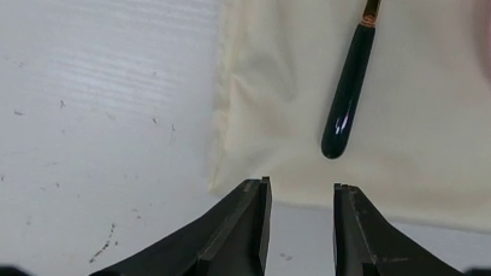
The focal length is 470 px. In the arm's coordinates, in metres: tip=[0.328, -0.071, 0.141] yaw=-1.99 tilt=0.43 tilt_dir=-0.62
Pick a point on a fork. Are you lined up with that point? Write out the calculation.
Fork: at (372, 4)
Where the gripper would land: (287, 67)
Gap right in the picture ≈ 0.046 m
Gap up in the picture ≈ 0.035 m
Picture right, in the arm's axes = (cos(yaw), sin(yaw)) = (cos(-1.99), sin(-1.99)) = (-0.407, -0.913)
Picture up, in the arm's axes = (-sin(yaw), cos(yaw)) = (0.913, -0.407)
Move = gap right × picture right + gap up × picture up = 0.046 × (-0.407, -0.913) + 0.035 × (0.913, -0.407) = (0.013, -0.056) m
New position = tip + move = (0.328, -0.071) + (0.013, -0.056) = (0.341, -0.127) m
Length of the move = √(0.013² + (-0.056)²) = 0.057 m
Lined up (within 0.02 m)? 0.057 ≥ 0.02, so no
